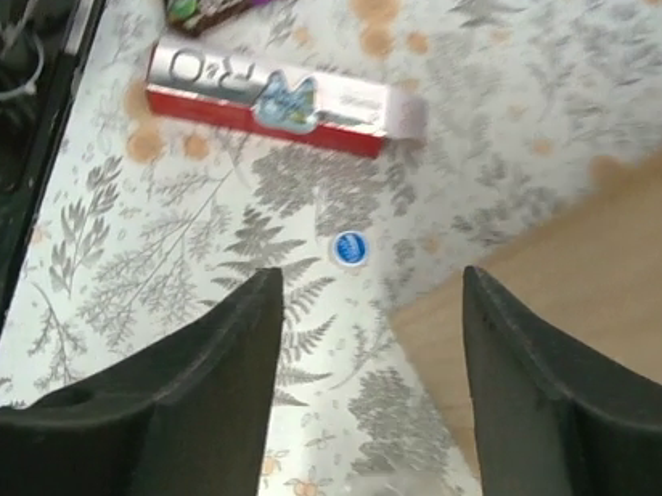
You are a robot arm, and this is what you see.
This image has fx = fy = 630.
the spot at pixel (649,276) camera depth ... 19.0 centimetres
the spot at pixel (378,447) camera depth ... 47.4 centimetres
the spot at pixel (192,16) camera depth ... 51.8 centimetres
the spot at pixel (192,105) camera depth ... 49.1 centimetres
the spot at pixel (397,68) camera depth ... 55.3 centimetres
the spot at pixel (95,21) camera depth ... 52.8 centimetres
